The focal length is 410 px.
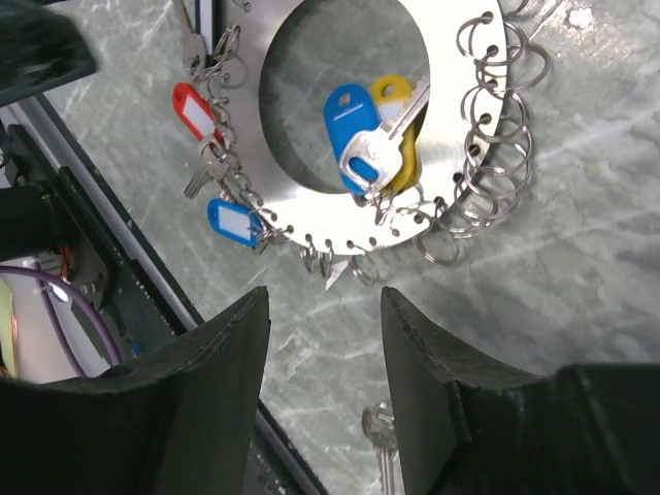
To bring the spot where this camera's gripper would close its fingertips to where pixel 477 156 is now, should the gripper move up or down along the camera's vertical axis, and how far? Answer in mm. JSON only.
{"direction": "up", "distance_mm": 52}

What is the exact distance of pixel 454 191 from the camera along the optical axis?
0.511 ft

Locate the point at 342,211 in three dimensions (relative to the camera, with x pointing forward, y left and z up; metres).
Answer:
(0.183, -0.002, 0.015)

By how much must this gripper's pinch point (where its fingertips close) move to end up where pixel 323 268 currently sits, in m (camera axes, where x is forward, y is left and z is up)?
(0.060, 0.002, 0.007)

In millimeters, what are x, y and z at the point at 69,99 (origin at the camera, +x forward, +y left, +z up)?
(330, 221, 120)

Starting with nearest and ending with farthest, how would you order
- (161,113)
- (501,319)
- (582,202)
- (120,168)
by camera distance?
(582,202)
(501,319)
(161,113)
(120,168)

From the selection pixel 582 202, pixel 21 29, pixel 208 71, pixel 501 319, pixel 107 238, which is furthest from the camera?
pixel 107 238

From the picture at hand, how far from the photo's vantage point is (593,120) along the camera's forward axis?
0.130m

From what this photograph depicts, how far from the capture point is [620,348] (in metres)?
0.139

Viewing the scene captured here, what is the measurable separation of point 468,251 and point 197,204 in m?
0.174

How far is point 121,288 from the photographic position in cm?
34.1

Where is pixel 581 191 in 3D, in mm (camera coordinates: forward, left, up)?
(137, -83, 18)

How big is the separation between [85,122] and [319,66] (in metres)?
0.240

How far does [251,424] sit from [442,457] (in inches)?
2.81

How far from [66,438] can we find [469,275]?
0.484 feet

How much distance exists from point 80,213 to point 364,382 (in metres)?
0.295

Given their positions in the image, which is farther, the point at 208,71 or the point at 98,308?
the point at 98,308

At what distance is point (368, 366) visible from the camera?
0.206 meters

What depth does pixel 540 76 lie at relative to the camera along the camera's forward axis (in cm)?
13.6

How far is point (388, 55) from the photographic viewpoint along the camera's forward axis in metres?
0.166

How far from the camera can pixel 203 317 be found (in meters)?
0.282

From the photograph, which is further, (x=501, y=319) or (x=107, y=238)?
(x=107, y=238)

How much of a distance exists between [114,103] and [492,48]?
26.5 centimetres

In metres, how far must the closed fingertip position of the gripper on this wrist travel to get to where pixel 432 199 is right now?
0.058

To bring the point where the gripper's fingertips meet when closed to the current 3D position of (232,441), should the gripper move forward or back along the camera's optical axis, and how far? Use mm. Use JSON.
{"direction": "back", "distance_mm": 52}

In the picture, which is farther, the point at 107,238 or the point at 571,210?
the point at 107,238

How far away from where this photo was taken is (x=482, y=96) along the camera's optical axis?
14.7 cm
